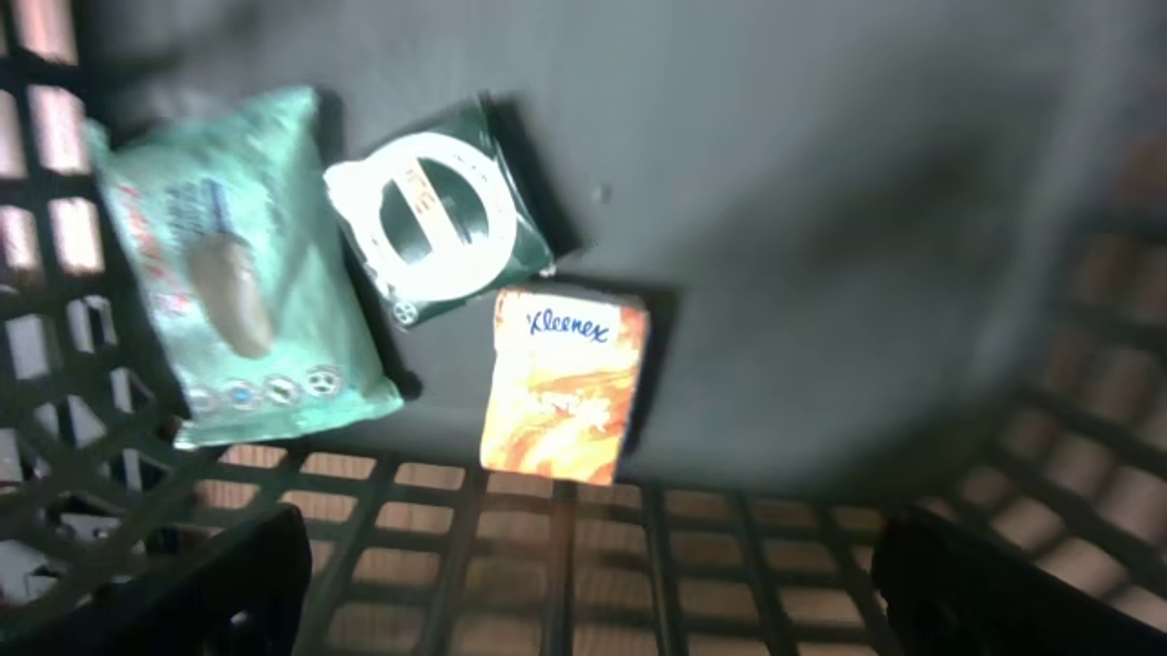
For a two-finger grasp, how wide is the orange-and-white Kleenex pack at (569,336)?
Around 2.0 inches across.
